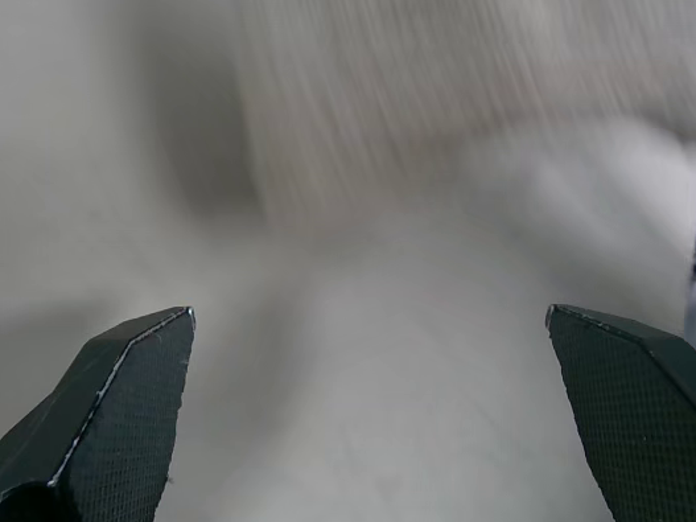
What is the distance between the camera and the point at (x=460, y=362)? A rough figure will do.
Roughly 0.17 m.
From the camera, how far is the point at (x=309, y=492)? A rough figure will do.
Roughly 0.12 m.
distance camera the point at (x=584, y=193)
A rough figure will do.
Roughly 0.31 m.
Find the depth of the point at (x=576, y=194). A rough figure will do.
Roughly 0.31 m.
Camera-to-point at (x=138, y=379) range? A rough figure will do.
Roughly 0.07 m.
Does the point at (x=402, y=246) sit beyond the 0.34 m mark from the camera? Answer yes or no.
No.
Compute the norm of the vector from the point at (x=138, y=379) to the point at (x=584, y=193). A rough figure will do.
Roughly 0.30 m.
